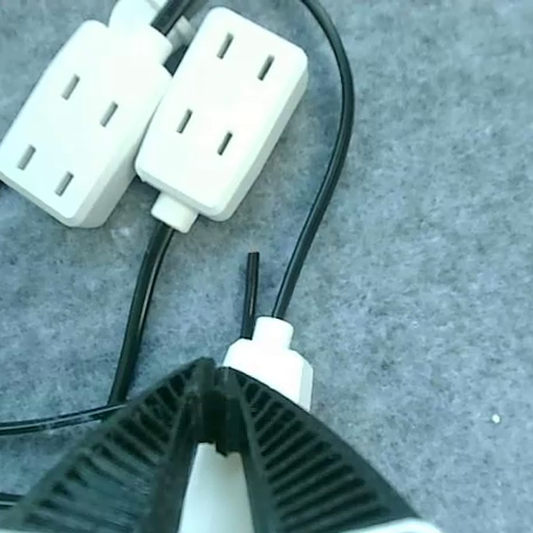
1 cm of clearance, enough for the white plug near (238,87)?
No
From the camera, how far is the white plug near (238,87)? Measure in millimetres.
Roughly 131 mm from the viewpoint.
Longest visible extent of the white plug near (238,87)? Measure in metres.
It's 0.055 m long.
